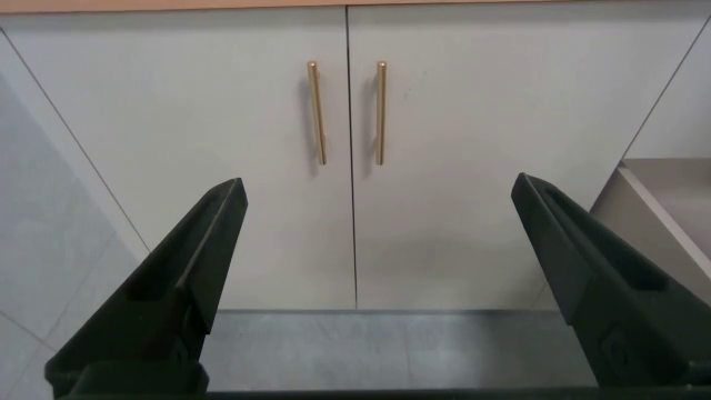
Input: Please give distance of the cabinet doors near (360, 201) from the spot at pixel (96, 129). Report lengths in m.
Output: 0.369 metres
Input: Where along the depth axis is the cabinet doors near (360, 201), counting from the camera? Report lengths in m.
Output: Its depth is about 0.554 metres.
Input: The spot at pixel (96, 129) and the spot at pixel (444, 240): which one is nearer to the camera?
Output: The nearer one is the spot at pixel (96, 129).
Input: which one closer to camera, the spot at pixel (51, 313) or the spot at pixel (337, 349)?
Output: The spot at pixel (51, 313), it seems.
